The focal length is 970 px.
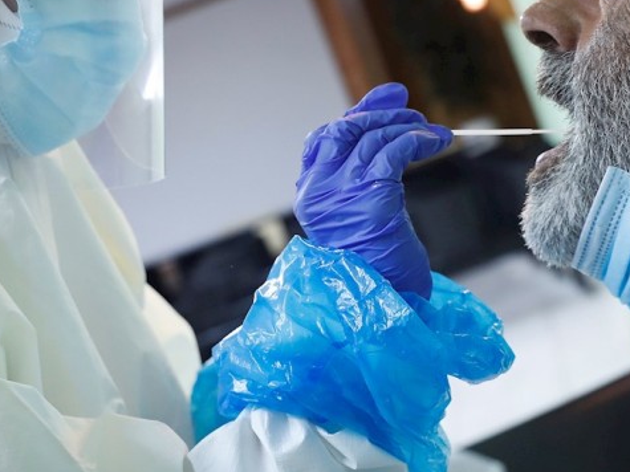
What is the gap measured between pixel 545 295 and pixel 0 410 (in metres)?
5.61

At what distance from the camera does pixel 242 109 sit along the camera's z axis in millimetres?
8806

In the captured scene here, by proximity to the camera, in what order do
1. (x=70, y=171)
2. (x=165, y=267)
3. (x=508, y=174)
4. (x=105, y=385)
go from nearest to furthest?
(x=105, y=385) < (x=70, y=171) < (x=508, y=174) < (x=165, y=267)

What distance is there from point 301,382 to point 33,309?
1.26 ft

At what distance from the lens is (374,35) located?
31.0 ft

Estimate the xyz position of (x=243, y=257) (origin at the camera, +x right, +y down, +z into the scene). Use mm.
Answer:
(-582, 177, 8014)

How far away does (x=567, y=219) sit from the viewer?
1.14 m

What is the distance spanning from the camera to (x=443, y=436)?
4.15ft

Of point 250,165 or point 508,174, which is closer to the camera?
point 508,174

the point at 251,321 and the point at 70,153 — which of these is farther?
the point at 70,153

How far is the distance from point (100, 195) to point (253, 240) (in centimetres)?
670

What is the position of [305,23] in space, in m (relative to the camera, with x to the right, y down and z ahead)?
(-0.09, -1.97, 8.92)

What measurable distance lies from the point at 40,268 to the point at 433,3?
318 inches

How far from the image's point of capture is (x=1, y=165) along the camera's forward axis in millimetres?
1344

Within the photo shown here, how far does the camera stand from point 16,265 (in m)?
1.29

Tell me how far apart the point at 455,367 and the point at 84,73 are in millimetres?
635

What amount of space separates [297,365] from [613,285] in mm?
392

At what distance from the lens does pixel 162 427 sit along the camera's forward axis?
121cm

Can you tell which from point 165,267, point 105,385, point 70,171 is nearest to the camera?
point 105,385

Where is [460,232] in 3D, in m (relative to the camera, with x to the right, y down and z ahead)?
(1.15, -0.03, 7.57)

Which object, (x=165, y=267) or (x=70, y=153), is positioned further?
(x=165, y=267)

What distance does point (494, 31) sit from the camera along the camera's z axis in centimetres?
877

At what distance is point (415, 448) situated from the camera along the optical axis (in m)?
1.23
